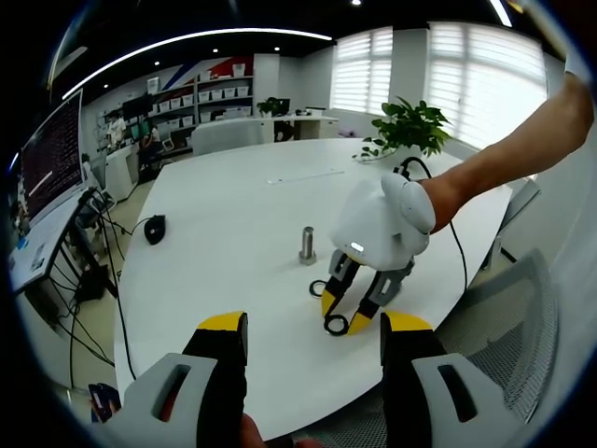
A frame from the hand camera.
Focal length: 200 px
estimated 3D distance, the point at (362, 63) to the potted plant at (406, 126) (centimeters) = 296.6
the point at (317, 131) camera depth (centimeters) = 272.2
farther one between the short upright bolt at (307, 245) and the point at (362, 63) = point at (362, 63)
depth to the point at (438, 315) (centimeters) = 25.1
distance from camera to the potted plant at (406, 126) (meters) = 0.754
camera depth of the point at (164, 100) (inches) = 97.2
